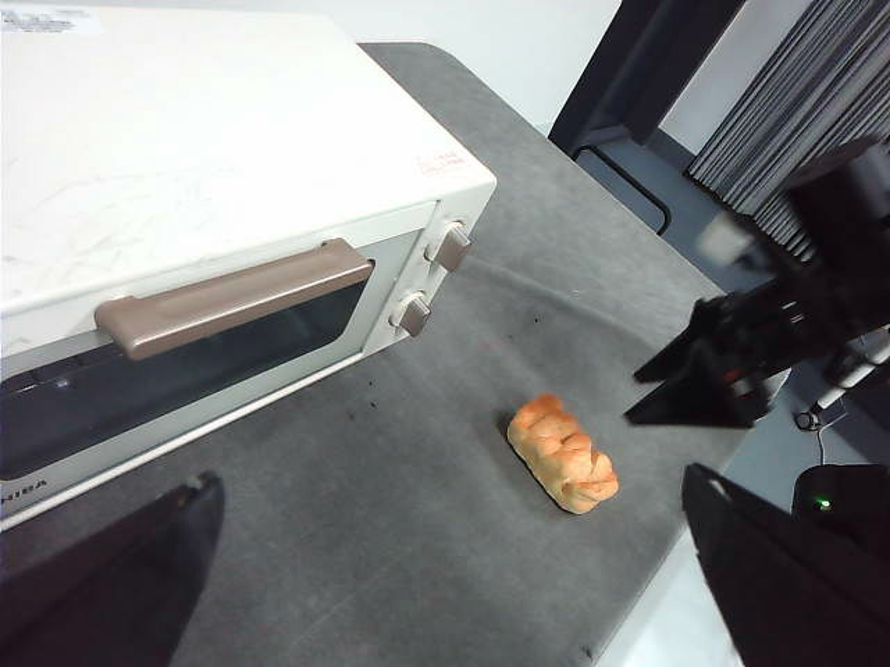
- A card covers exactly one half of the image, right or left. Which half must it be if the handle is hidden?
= left
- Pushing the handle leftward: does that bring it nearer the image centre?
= no
